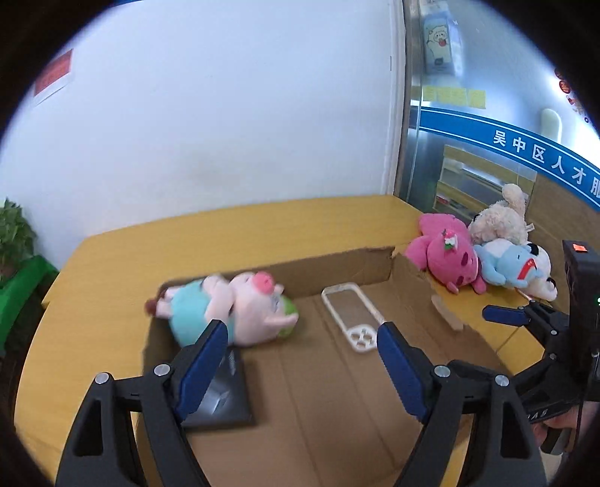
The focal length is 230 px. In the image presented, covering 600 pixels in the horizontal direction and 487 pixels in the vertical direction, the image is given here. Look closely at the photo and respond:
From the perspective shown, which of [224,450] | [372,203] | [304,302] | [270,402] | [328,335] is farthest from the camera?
[372,203]

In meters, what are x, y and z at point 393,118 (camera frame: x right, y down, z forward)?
(0.383, -0.583, 0.778)

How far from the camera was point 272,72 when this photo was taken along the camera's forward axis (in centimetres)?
57.5

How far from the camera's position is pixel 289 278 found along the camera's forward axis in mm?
396

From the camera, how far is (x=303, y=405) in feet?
0.83

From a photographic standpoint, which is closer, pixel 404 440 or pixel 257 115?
pixel 404 440

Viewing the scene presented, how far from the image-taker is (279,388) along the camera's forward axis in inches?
10.78

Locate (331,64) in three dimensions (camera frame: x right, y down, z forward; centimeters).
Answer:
(10.6, -69.2, 60.3)

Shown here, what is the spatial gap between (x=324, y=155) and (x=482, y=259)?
0.64 m

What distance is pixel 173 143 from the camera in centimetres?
60.9

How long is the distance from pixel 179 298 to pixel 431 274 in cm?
52.1

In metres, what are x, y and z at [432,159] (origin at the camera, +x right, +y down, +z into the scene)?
(0.540, -0.416, 0.785)

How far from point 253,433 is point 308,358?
0.14m

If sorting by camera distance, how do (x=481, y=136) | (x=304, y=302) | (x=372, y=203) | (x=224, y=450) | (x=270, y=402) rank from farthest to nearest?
(x=372, y=203) > (x=481, y=136) > (x=304, y=302) > (x=270, y=402) > (x=224, y=450)

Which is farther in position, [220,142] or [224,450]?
[220,142]

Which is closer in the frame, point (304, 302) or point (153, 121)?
point (304, 302)

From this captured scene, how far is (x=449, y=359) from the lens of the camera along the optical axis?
0.30 meters

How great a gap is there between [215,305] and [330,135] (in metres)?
0.74

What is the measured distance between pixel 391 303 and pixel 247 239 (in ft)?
1.29

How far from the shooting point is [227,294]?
280 millimetres

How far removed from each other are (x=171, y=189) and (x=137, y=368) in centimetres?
62.0

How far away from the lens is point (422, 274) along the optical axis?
0.37 metres

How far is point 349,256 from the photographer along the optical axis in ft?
1.36
